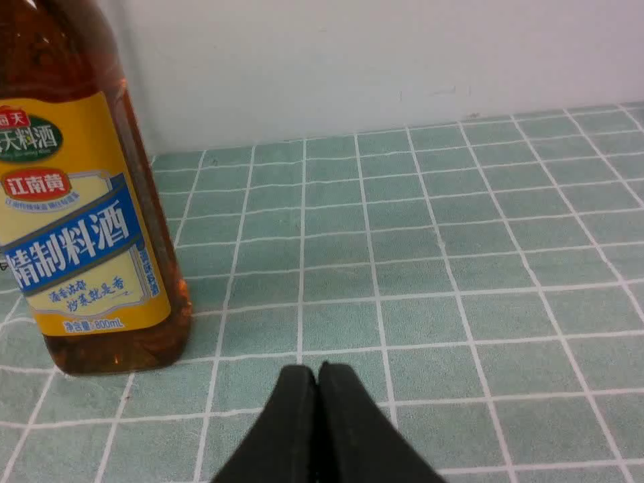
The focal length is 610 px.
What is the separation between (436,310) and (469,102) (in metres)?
0.27

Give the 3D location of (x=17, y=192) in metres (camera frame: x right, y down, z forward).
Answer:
(-0.137, -0.022, 0.267)

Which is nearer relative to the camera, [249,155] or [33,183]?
[33,183]

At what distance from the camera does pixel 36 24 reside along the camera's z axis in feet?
0.76

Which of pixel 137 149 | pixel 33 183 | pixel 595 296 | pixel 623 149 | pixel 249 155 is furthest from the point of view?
pixel 249 155

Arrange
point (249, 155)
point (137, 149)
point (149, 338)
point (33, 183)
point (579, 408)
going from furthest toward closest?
1. point (249, 155)
2. point (149, 338)
3. point (137, 149)
4. point (33, 183)
5. point (579, 408)

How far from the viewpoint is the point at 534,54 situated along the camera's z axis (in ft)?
1.79

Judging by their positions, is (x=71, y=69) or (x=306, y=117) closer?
(x=71, y=69)

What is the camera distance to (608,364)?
1.059 ft

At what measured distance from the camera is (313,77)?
0.55m

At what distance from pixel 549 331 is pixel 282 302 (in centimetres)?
15.5

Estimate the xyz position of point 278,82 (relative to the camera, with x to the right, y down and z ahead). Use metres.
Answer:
(-0.039, -0.143, 0.545)

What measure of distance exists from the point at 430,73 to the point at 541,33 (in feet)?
0.32

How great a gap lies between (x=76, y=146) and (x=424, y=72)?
36.8cm

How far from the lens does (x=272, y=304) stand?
380 millimetres

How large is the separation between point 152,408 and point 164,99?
1.059ft

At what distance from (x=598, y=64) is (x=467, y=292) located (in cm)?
30.1

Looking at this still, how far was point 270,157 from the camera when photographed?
54.9cm

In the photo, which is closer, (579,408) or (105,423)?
(579,408)

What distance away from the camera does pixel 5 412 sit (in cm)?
32.1

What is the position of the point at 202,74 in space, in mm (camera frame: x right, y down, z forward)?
(-106, -148, 537)

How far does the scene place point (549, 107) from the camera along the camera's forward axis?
57.7 centimetres

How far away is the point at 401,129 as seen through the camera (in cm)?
57.2
